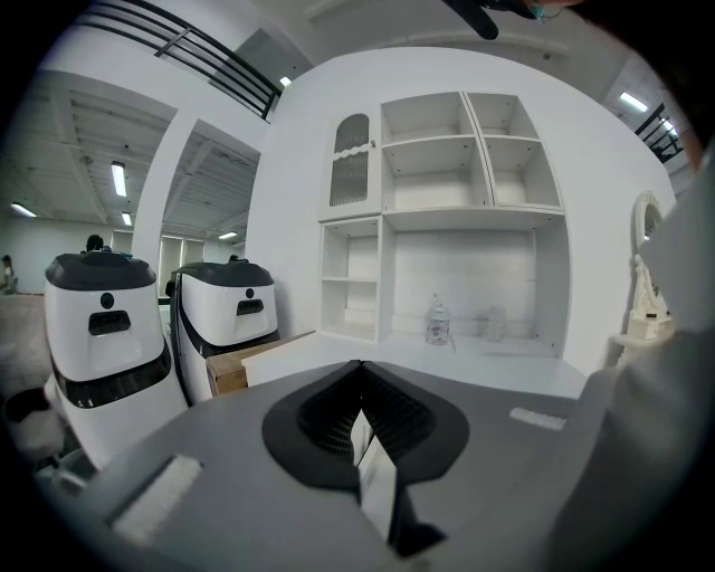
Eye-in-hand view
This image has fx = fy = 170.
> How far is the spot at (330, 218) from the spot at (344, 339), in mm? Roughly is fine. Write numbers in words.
Five hundred three millimetres.
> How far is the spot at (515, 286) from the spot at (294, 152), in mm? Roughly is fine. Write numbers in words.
One thousand seven hundred five millimetres.
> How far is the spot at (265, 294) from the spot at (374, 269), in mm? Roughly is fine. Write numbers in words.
Six hundred twenty-two millimetres.
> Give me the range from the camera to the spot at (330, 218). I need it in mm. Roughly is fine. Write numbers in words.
Six hundred seventy-two millimetres.
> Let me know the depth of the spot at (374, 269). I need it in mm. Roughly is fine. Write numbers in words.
Eight hundred sixty-three millimetres.
